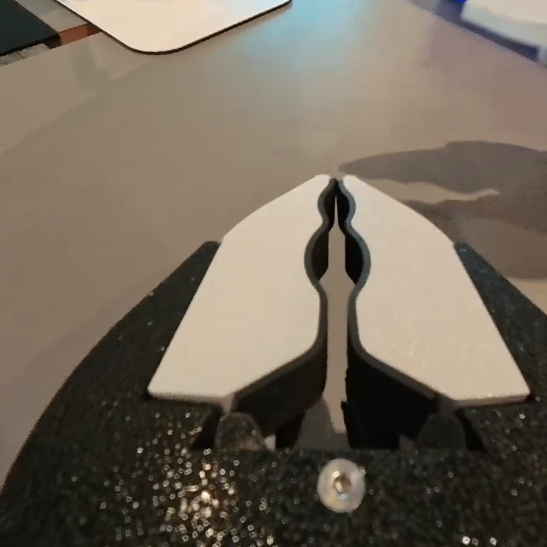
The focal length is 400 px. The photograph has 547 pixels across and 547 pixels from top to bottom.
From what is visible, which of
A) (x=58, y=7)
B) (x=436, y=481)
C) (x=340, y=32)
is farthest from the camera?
(x=58, y=7)

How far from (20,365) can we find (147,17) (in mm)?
285

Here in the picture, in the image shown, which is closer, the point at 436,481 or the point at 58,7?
the point at 436,481

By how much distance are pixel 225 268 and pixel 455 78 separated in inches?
10.96

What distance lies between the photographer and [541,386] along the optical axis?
0.063 meters

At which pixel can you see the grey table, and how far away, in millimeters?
[118,169], 240 millimeters

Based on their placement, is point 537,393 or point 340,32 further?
point 340,32

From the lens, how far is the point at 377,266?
8.8cm

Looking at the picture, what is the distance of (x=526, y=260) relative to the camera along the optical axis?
0.190 metres

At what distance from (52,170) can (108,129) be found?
0.041 m

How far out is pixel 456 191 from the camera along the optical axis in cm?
21.6

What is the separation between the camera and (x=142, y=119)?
0.862 feet

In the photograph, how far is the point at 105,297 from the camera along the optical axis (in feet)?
0.650

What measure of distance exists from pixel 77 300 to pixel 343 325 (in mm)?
119

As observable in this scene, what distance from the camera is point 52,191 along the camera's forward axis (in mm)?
233

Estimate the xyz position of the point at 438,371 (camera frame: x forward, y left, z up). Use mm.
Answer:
(67, -28, -16)

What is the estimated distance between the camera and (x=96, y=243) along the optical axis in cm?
21.4

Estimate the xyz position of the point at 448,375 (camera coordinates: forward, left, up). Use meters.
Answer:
(0.067, -0.030, -0.017)
